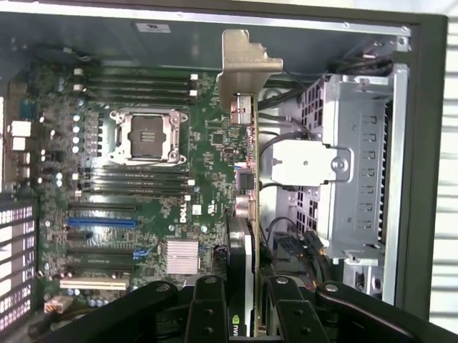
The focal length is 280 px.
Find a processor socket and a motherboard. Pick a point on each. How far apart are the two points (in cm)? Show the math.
Processor socket: at (147, 133), depth ≈ 37.2 cm
Motherboard: at (142, 148), depth ≈ 37.2 cm
Gap in the image plane ≈ 2.0 cm
Depth gap = 37.2 - 37.2 = 0.0 cm
Distance = sqrt(gap in the image plane^2 + depth gap^2) = sqrt(2.0^2 + 0.0^2) = 2.0 cm
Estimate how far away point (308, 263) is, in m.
0.30
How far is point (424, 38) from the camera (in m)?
0.23
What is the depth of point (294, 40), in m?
0.26
